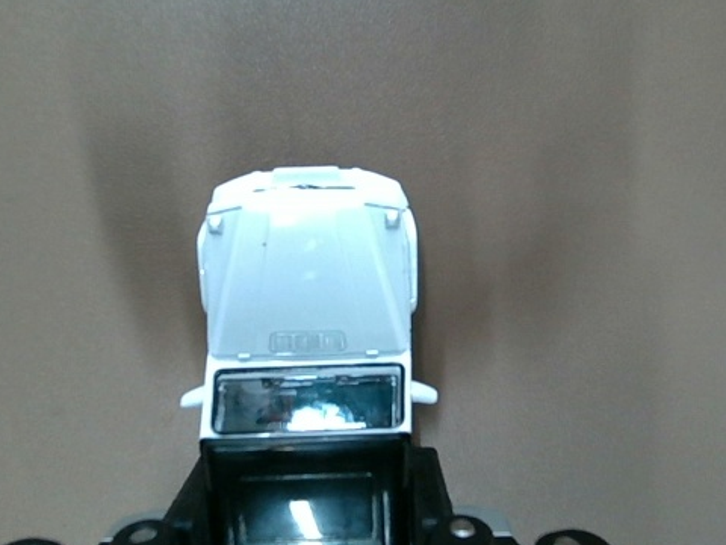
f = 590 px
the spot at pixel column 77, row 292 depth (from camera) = 6.2 inches
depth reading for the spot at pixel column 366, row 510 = 4.8 inches
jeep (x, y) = column 309, row 298
